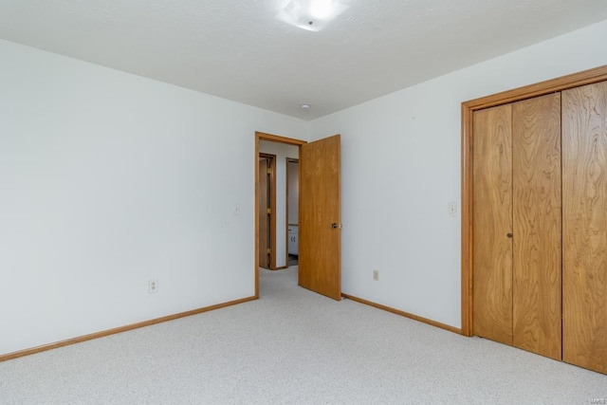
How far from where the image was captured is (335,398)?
1.77 metres

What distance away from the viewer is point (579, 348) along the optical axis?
2.08m

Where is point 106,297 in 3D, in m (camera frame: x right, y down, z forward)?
(-1.70, 0.82, 2.65)

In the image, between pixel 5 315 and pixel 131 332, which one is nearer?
pixel 5 315

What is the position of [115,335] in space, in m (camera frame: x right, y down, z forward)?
(-1.62, 1.14, 2.64)

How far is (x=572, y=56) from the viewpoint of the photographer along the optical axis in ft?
6.93

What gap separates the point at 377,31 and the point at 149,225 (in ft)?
8.26

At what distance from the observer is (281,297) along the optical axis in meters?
3.71

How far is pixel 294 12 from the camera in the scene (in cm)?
189

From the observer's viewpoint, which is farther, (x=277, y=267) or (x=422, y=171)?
(x=277, y=267)

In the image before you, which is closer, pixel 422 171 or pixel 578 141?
pixel 578 141

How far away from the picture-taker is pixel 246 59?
2.48 metres

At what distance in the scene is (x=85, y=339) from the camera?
2.53 meters

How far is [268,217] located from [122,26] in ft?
12.1

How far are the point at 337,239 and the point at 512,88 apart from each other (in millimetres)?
2164

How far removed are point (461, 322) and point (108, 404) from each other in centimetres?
262

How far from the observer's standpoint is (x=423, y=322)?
2.91 metres

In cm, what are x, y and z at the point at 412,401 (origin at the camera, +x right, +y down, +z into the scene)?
(62, 113, 174)

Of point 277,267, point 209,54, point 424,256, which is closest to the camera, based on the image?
point 209,54

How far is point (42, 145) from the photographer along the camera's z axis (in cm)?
237

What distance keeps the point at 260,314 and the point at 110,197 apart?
5.84ft

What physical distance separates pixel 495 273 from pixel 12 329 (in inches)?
146

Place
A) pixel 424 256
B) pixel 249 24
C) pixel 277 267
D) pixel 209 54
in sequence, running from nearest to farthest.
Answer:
pixel 249 24 → pixel 209 54 → pixel 424 256 → pixel 277 267
